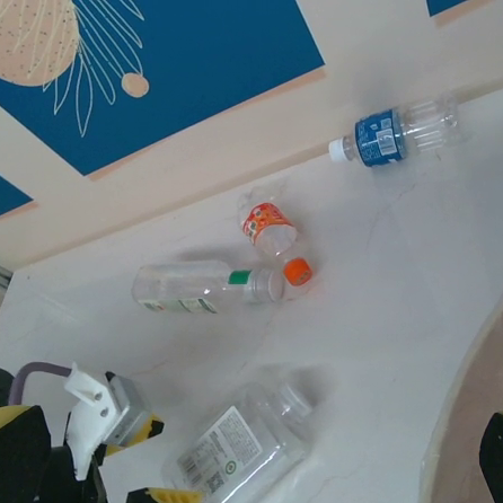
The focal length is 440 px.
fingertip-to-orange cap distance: 42.9 cm
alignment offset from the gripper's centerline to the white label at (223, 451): Left: 4.0 cm and down: 30.7 cm
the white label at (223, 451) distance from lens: 46.5 cm
